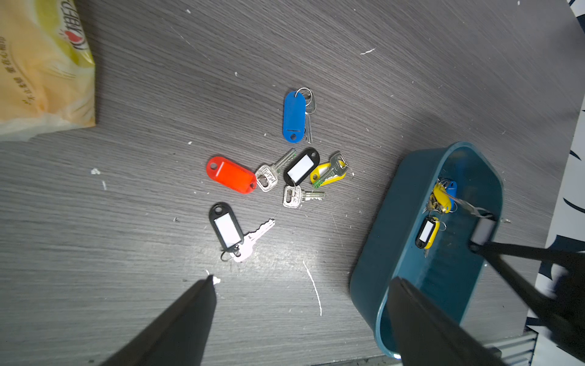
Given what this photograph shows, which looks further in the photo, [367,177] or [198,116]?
[367,177]

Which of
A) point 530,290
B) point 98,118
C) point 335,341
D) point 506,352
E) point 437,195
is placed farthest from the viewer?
point 506,352

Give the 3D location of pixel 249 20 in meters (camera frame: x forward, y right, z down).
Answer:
(0.190, -0.044, -0.137)

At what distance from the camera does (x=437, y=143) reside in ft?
1.025

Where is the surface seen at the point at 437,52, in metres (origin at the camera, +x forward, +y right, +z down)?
(0.292, 0.201, -0.167)

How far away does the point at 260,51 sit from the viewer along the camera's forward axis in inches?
7.76

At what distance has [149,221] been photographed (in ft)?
0.582

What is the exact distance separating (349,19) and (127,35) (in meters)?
0.215

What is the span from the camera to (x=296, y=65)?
0.698 feet

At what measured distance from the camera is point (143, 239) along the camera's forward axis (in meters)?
0.177

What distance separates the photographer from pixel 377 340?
0.684ft

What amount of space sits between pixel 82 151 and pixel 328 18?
9.95 inches

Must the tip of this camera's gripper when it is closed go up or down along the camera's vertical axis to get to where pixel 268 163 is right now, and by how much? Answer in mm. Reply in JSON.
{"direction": "up", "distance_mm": 64}

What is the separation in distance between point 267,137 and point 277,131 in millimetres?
13

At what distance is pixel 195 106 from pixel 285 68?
94 mm

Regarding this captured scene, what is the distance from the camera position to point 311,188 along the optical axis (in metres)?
0.235

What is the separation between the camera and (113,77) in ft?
0.517

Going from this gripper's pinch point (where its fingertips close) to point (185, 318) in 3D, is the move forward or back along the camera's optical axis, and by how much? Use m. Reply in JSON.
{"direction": "back", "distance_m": 0.022}

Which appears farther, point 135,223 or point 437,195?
point 437,195

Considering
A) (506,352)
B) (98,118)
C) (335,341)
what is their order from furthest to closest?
(506,352) → (335,341) → (98,118)

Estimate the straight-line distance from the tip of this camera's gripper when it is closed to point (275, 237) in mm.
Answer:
132

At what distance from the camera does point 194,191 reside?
0.189 m

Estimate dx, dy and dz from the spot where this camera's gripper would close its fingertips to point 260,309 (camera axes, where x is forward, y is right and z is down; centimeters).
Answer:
(13.2, -4.0, 8.8)

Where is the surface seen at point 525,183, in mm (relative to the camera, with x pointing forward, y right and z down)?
(439, 492, 14)

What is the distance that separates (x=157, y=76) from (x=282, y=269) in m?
0.212

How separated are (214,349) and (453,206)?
369 mm
